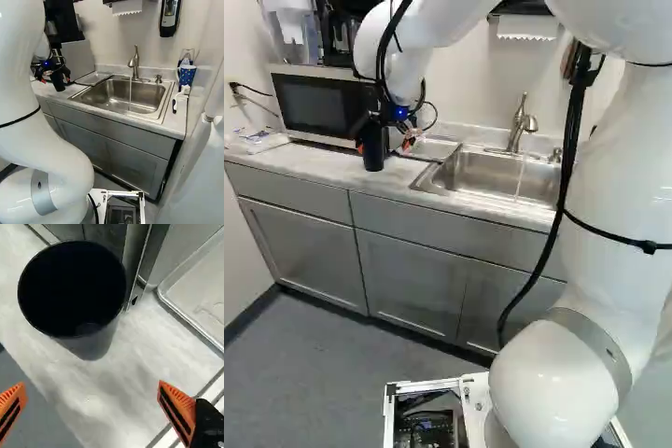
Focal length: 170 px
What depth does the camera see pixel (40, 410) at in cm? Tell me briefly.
The camera sees pixel (40, 410) at a depth of 99.9 centimeters.

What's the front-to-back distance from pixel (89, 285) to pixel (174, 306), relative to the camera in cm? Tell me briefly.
The range offset of pixel (174, 306) beyond pixel (89, 285) is 9.6 centimeters.

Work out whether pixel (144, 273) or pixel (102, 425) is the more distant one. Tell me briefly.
Given pixel (144, 273) and pixel (102, 425), the farther one from the lens is pixel (102, 425).

